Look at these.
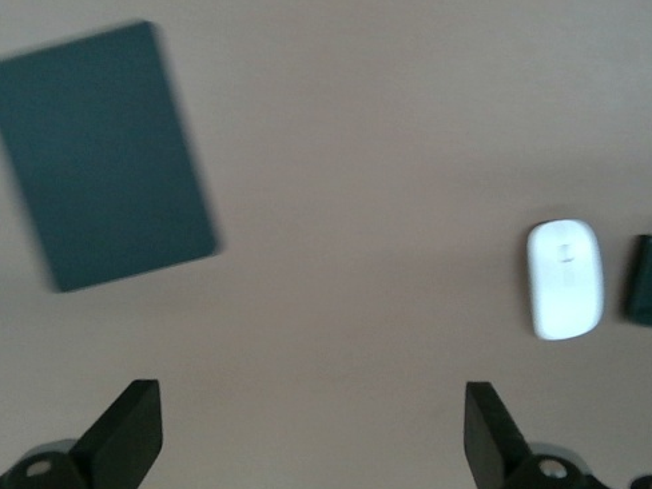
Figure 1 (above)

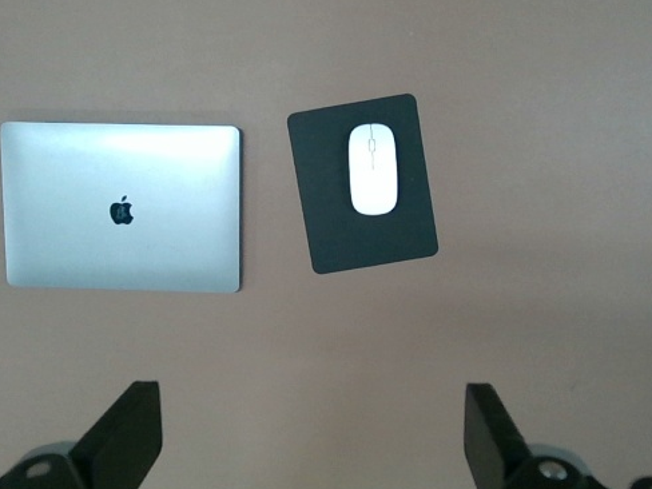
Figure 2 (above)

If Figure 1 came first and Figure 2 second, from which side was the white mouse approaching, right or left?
right
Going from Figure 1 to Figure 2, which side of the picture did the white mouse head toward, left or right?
left
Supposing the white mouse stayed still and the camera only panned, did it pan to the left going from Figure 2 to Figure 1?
yes
